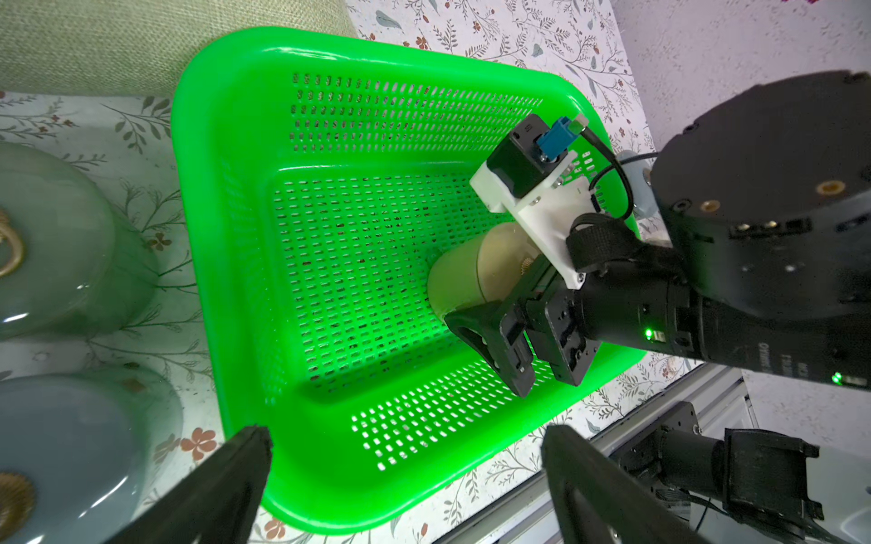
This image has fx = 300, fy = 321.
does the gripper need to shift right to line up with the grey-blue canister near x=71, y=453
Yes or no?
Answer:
no
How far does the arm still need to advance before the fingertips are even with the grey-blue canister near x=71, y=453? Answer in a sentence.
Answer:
Measured along the approach axis, the fingertips are short of the grey-blue canister near x=71, y=453 by 0.6 in.
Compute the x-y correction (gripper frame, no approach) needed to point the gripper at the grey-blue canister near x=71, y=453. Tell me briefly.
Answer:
Go 5.5 in left and 1.1 in down.
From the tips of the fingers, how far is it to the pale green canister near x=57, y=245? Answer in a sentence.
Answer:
The straight-line distance between the gripper tips and the pale green canister near x=57, y=245 is 6.5 in.
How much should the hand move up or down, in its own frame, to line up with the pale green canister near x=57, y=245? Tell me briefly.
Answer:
You'd move 1.5 in up.
